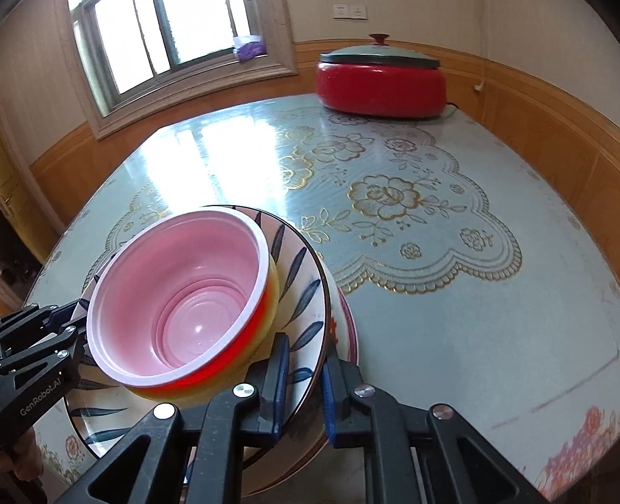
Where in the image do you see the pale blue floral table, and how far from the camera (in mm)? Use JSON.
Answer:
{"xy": [455, 314], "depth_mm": 185}

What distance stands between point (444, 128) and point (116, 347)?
0.623m

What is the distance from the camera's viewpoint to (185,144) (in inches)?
21.42

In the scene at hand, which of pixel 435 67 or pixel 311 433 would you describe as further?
pixel 435 67

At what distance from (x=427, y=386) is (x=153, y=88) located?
6.015ft

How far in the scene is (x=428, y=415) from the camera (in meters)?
0.064

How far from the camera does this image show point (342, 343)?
119 millimetres

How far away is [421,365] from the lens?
16.1cm

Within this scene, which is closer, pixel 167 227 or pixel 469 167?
pixel 167 227

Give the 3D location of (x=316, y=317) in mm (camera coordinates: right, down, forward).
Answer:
(3, 30, 115)

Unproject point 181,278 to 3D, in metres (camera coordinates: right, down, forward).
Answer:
(-0.090, 0.018, 0.166)

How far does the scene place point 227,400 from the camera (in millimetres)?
68

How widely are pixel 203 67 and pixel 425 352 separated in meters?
1.657

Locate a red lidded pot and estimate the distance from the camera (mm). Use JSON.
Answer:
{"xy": [380, 89], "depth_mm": 445}

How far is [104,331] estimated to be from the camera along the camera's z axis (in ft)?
0.368

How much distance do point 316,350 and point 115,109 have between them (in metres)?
1.975

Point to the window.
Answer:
(173, 23)

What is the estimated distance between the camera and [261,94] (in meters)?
1.221

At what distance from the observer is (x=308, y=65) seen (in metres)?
1.113

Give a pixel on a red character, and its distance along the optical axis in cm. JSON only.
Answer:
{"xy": [333, 328], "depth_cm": 11.5}
